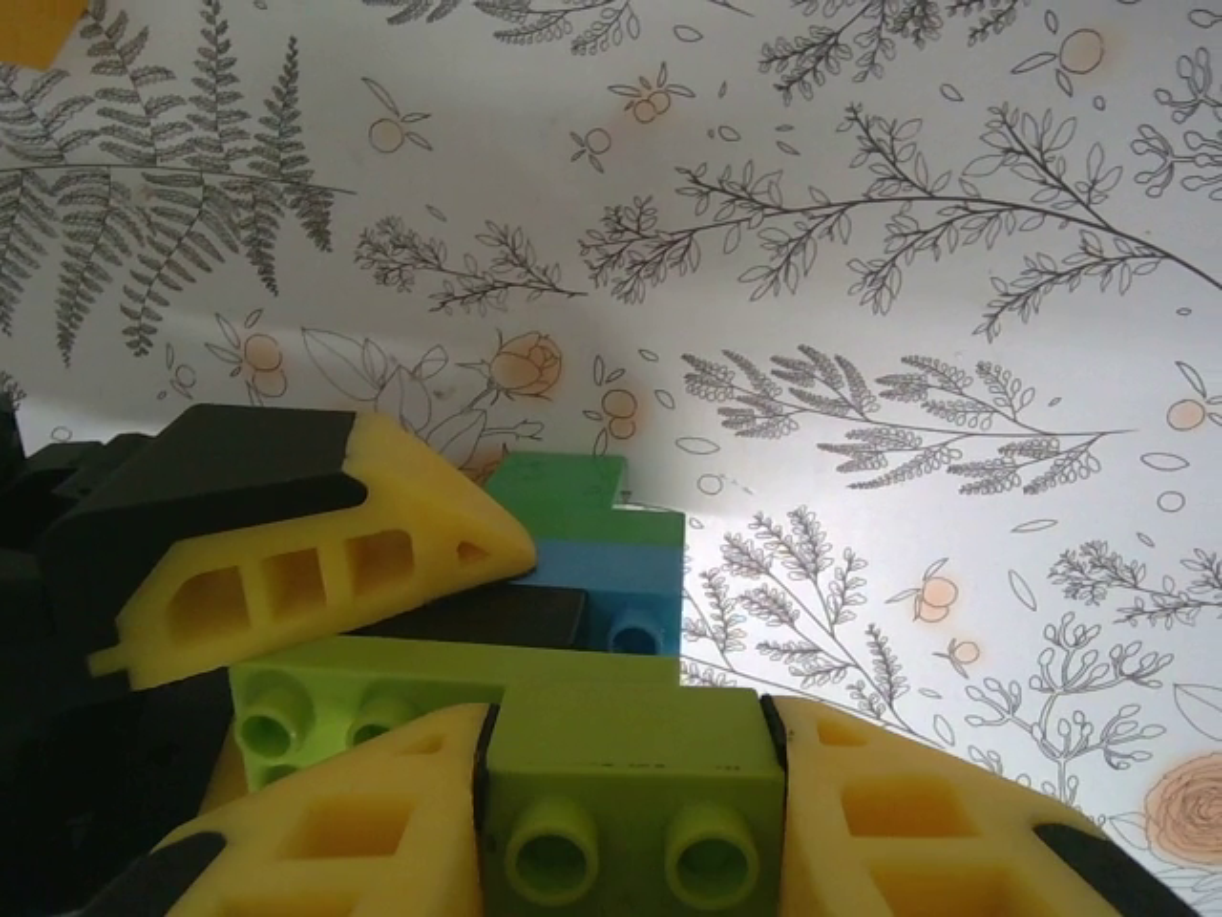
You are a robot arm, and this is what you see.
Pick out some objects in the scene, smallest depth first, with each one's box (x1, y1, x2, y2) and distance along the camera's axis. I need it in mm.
1. blue toy block: [517, 541, 684, 655]; 126 mm
2. green toy block: [506, 504, 685, 548]; 152 mm
3. green toy block: [485, 451, 626, 512]; 179 mm

